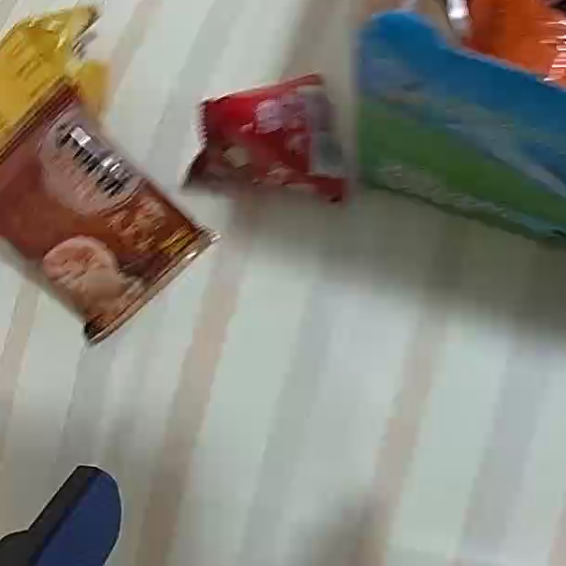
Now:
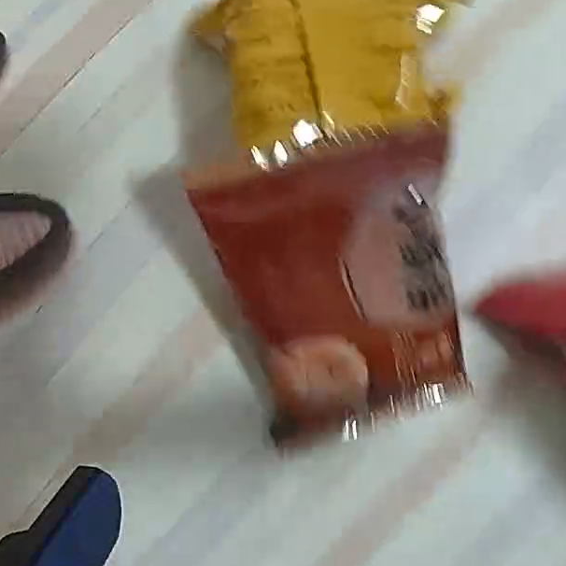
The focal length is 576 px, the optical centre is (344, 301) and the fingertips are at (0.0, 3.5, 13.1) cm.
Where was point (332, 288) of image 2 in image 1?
[57, 210]
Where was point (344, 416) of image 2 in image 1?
[124, 295]
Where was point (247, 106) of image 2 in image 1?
out of view
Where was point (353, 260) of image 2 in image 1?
[53, 184]
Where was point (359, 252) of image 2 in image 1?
[54, 178]
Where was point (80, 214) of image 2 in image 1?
out of view
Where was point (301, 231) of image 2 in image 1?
[22, 186]
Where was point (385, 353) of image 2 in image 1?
[114, 233]
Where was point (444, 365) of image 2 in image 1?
[166, 222]
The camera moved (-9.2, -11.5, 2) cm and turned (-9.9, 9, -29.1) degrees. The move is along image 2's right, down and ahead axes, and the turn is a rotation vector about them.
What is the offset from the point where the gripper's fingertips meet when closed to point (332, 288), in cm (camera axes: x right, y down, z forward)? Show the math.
Match in image 1: (57, 210)
Lens distortion: too large to triangulate
Depth by eye ~ 14.7 cm
Right of the camera = (x - centre x) * depth / focal length = (332 - 344) * 14.7 / 576 = -0.3 cm
Down from the camera = (y - centre y) * depth / focal length = (288 - 301) * 14.7 / 576 = -0.3 cm
From the fingertips = (right, down, depth) - fingertips = (-0.3, -0.3, 14.7) - (0.0, 3.5, 13.1) = (-0.3, -3.8, 1.6) cm
Between the fingers? no
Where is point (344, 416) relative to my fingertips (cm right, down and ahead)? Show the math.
Match in image 1: (124, 295)
Lens distortion: large, but it mostly cancels out here
Corrected for the turn = (124, 295) rotated by (9.9, -9, 29.1) degrees = (68, 51)
Shift in y = 51 - 416 = -365 px
Pixels from centre = 51 - 301 = -250 px
Depth = (focal length * move down - pixels from centre * move ahead) / shift = (576 * (-11.5) - (-250) * 2) / (-365) = (-6624 - (-500)) / (-365) = -6124 / (-365) = 16.8 cm
Right of the camera = (x - centre x) * depth / focal length = (344 - 344) * 16.8 / 576 = 0.0 cm
Down from the camera = (y - centre y) * depth / focal length = (416 - 301) * 16.8 / 576 = 3.4 cm
From the fingertips = (right, down, depth) - fingertips = (0.0, 3.4, 16.8) - (0.0, 3.5, 13.1) = (0.0, -0.1, 3.7) cm
Between the fingers? no
